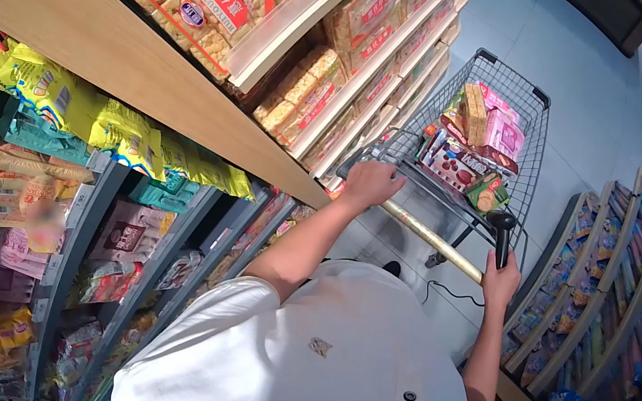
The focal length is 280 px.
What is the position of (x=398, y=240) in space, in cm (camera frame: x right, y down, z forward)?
(41.0, 21.1, 143.4)

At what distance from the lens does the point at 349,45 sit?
20.54 inches

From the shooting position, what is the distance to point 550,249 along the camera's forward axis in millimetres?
1111

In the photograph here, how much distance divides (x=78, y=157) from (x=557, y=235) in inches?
74.22

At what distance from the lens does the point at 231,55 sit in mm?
327

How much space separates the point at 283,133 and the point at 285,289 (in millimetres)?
333

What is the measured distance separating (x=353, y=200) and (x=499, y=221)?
32.8cm

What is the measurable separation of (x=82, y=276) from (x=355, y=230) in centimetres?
129.0

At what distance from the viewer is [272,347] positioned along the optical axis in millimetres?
219

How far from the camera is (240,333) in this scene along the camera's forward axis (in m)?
0.222

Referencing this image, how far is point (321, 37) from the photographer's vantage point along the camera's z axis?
55.1cm

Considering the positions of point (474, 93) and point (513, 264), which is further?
point (474, 93)

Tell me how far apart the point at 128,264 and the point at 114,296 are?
0.395 feet

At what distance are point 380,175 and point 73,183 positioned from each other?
0.559 meters

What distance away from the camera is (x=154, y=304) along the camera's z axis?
0.917 metres

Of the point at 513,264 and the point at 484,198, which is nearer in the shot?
the point at 513,264

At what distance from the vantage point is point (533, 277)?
113.7 cm

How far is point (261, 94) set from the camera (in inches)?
23.39

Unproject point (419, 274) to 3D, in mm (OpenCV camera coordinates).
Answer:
(521, 389, 1375)

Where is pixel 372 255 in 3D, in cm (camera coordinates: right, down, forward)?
(27.6, 29.3, 144.9)
